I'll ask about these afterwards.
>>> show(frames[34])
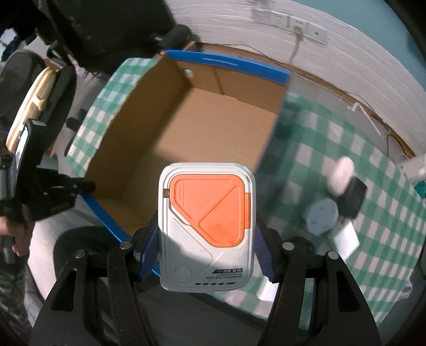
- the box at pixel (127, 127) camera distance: 27 cm
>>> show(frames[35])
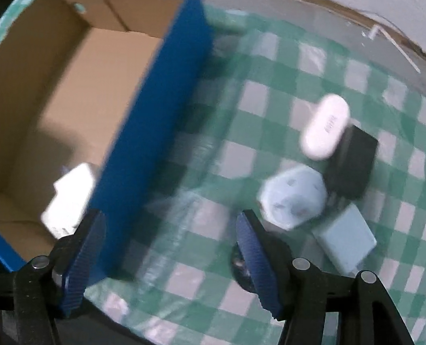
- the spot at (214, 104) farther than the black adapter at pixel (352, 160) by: 5 cm
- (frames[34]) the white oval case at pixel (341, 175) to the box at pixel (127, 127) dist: 39 cm
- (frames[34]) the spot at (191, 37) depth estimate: 74 cm
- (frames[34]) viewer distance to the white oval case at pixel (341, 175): 21 cm
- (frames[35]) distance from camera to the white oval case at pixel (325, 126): 24 cm
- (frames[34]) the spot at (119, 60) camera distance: 62 cm
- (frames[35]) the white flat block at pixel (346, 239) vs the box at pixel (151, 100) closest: The box
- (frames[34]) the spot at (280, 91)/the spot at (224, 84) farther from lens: The spot at (224, 84)
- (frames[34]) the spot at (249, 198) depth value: 10 cm
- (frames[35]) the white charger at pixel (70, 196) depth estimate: 22 cm
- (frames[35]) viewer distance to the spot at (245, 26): 27 cm
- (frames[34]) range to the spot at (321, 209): 22 cm
